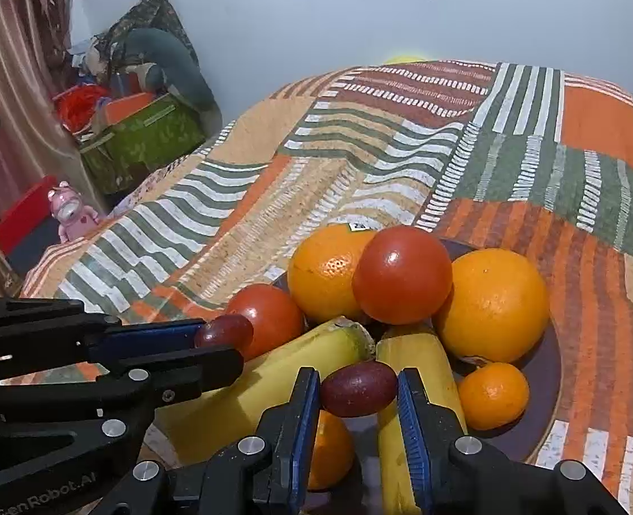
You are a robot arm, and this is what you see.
> Give me the range from the camera to the spot at <608, 95>. I need it in inches.
Relative to the camera, the spot at <608, 95> sits at a depth of 13 inches.
> how far behind the spot at <587, 394>, depth-wise, is the spot at <181, 89>? I need it in inches.
Along the optical axis, the spot at <181, 89> lies beyond the spot at <587, 394> by 47 inches.
> need distance the spot at <407, 403> to the spot at <452, 451>
I need it in inches.
As the crow flies, the spot at <407, 403> to the spot at <452, 451> is 1 inch.
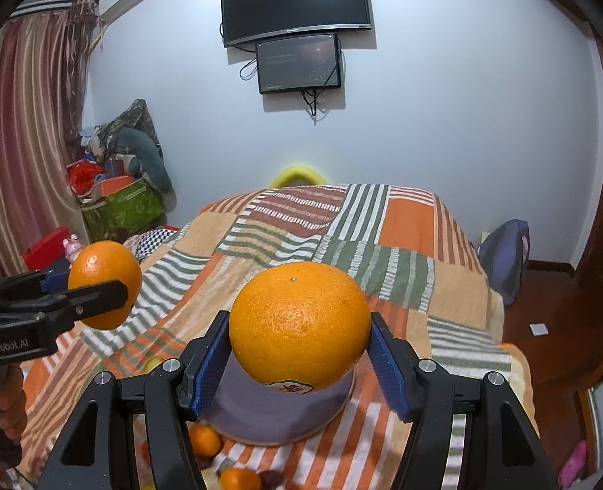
> Give me the range from the camera to the spot at <350, 146>. I need it in inches.
Relative to the camera, the spot at <350, 146> sits at a depth of 46 inches.
> how far behind the spot at <313, 275>, depth-wise, is the spot at <172, 205>? I need it in inches.
Along the optical axis, the spot at <172, 205> lies beyond the spot at <313, 275> by 58 inches.
> need distance the spot at <172, 205> to the spot at <187, 102>
I need it in inches.
As the crow flies, the spot at <172, 205> to the spot at <187, 102> is 29 inches.
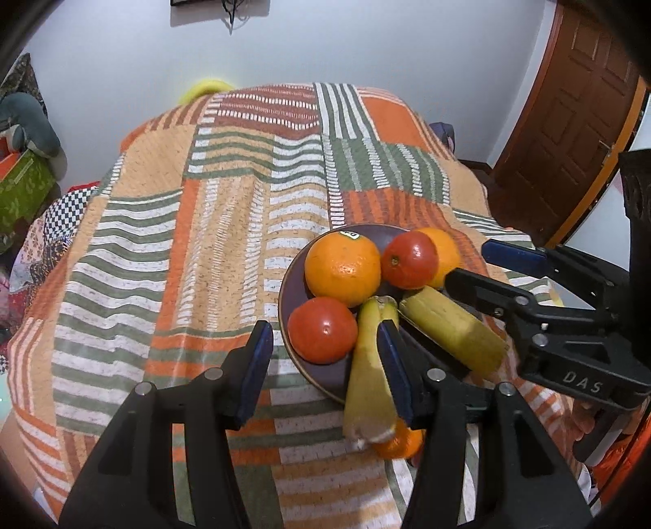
> Give me the range from the camera to the spot at <311, 114>. I need it in inches.
Relative to the camera, the spot at <311, 114> sits at a depth of 16 inches.
> need distance the spot at <273, 441> to the spot at <389, 436>
I need it in inches.
As the crow flies, the spot at <273, 441> to the spot at <389, 436> is 3 inches.
